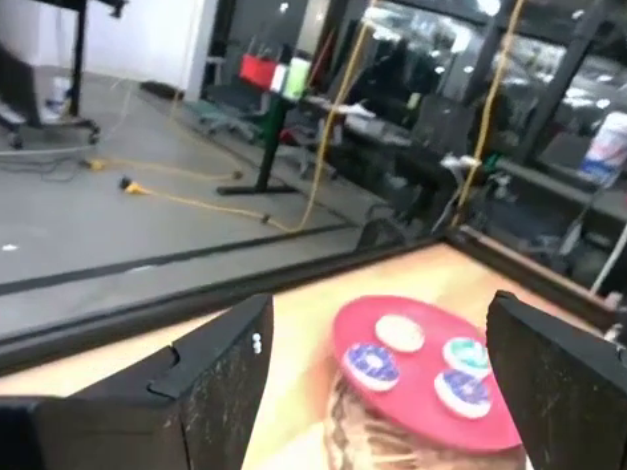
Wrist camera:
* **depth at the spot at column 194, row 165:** 344 cm
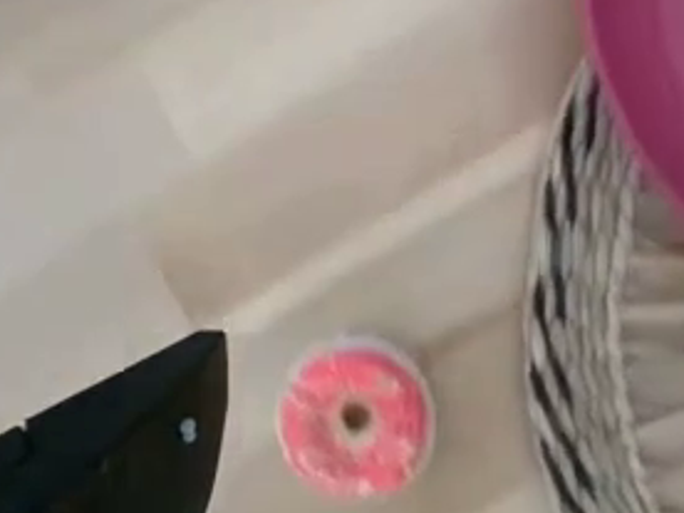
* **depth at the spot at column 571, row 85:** 24 cm
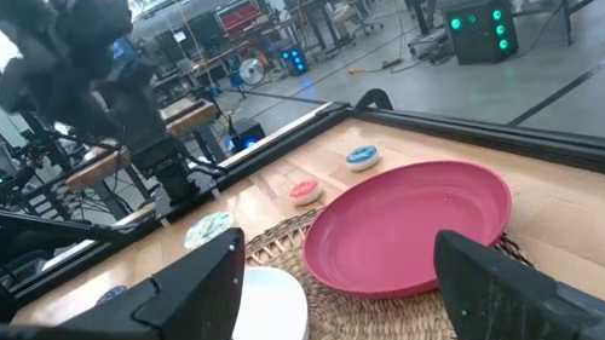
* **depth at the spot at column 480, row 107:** 266 cm
